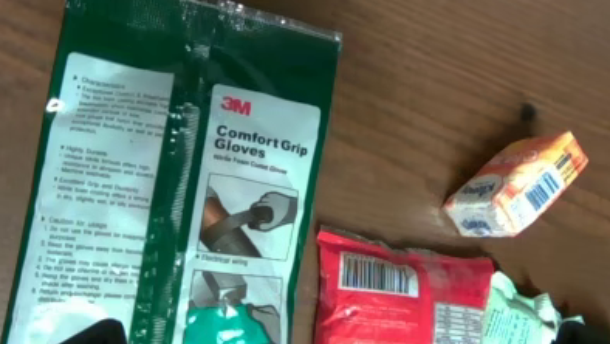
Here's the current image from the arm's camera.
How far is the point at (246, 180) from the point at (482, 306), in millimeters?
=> 149 mm.
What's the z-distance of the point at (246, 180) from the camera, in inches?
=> 10.2 in.
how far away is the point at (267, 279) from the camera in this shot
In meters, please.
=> 0.259 m.
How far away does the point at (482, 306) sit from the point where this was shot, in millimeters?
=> 279 mm.
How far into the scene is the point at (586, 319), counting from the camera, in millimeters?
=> 341 mm.
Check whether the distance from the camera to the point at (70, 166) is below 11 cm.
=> No.
